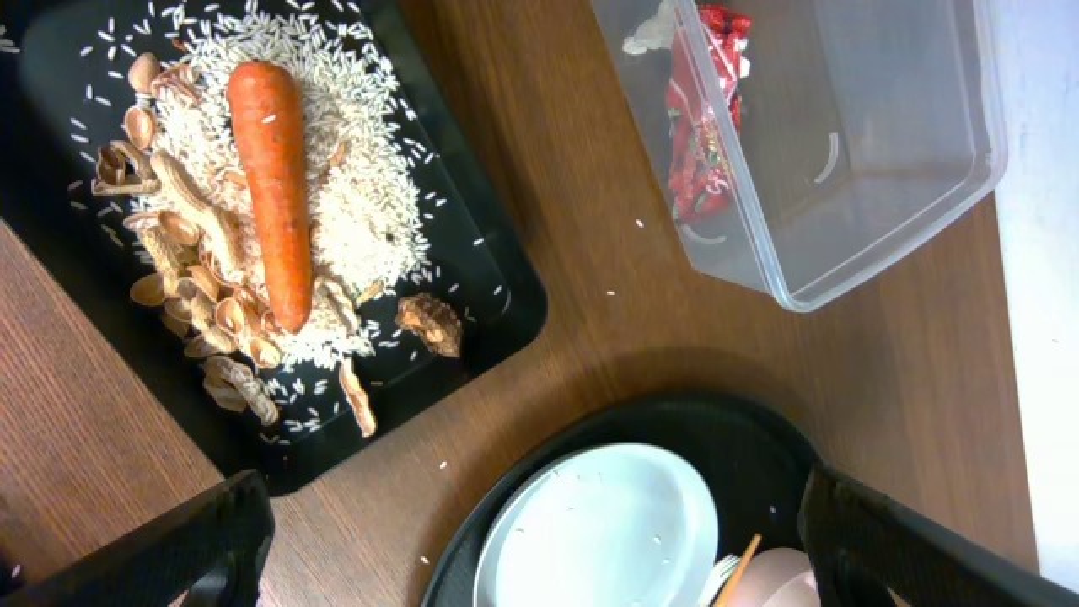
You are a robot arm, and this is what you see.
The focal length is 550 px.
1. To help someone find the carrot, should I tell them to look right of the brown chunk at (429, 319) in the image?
No.
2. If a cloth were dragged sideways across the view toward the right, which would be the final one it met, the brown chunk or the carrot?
The brown chunk.
